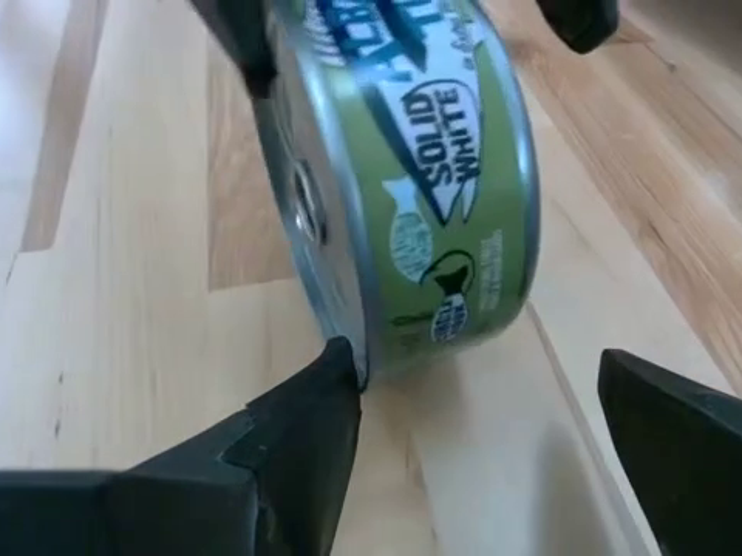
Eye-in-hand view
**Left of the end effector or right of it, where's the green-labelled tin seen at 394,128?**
left

